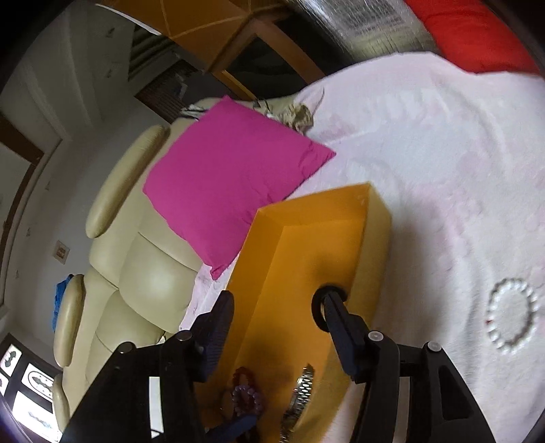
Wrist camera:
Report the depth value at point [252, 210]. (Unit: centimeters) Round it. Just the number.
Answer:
42
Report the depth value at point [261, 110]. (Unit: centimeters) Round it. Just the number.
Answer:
57
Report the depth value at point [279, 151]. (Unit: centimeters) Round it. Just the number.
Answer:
42
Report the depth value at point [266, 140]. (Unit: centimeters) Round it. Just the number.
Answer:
42
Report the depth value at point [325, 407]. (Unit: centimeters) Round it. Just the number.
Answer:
13
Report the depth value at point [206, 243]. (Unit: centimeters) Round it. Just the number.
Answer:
44
